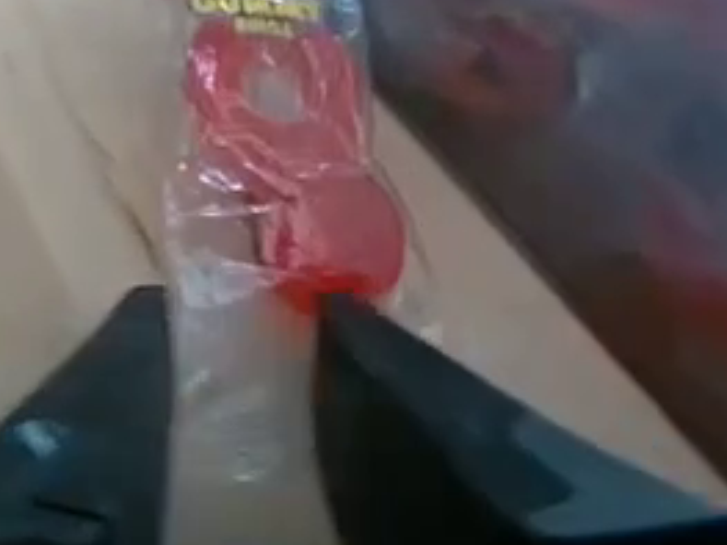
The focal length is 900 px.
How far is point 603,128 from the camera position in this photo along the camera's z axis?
0.114 metres

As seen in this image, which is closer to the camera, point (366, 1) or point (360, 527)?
point (360, 527)

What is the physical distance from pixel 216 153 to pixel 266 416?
3.0 centimetres

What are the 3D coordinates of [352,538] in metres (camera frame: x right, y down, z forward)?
(-0.002, 0.026, 0.095)

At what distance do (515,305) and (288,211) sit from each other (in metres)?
0.039

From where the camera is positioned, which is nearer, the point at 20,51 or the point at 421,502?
the point at 421,502

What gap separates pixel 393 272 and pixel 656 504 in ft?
0.143

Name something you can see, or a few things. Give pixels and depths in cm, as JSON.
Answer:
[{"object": "red candy", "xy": [266, 167], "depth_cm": 10.3}]

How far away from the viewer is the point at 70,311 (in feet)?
0.338

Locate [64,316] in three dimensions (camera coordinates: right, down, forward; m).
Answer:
(-0.035, 0.005, 0.102)

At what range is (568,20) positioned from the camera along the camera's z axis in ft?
0.363

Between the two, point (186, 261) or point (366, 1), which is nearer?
point (186, 261)

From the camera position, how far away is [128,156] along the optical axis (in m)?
0.118

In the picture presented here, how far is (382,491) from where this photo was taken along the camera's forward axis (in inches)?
3.40

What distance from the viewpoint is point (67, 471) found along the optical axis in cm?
6.2

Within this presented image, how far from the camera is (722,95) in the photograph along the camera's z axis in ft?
0.328

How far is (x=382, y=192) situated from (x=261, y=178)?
1.4 centimetres

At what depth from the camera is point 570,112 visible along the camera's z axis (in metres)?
0.116
